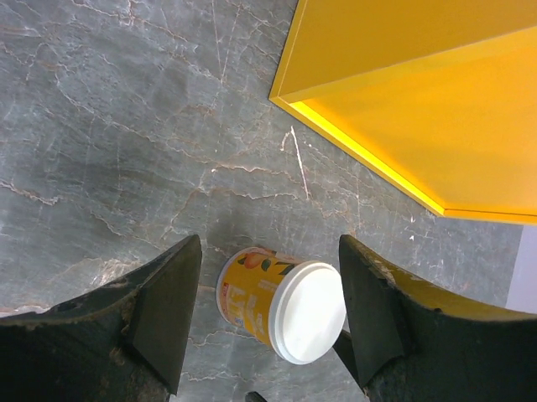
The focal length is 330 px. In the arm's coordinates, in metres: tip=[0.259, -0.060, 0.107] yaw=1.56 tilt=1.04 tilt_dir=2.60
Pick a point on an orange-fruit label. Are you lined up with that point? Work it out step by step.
Orange-fruit label: pixel (252, 278)
Spot straight below the gripper: (175, 225)
Offset right in the image ≈ 0.036 m
Offset up in the image ≈ -0.036 m
Image right, in the arm's axes = (cos(yaw), sin(yaw)) = (cos(1.56), sin(1.56)) = (0.011, 1.000)
Image up, in the arm's axes = (-sin(yaw), cos(yaw)) = (-1.000, 0.011)
Move = offset right × image right + offset up × image up = 0.036 × (0.011, 1.000) + (-0.036) × (-1.000, 0.011) = (0.036, 0.036) m
Target = tip + move = (0.259, -0.060) + (0.036, 0.036) = (0.295, -0.024) m
Distance to move = √(0.036² + 0.036²) = 0.051 m
Lined up (within 0.02 m)? 0.051 ≥ 0.02, so no
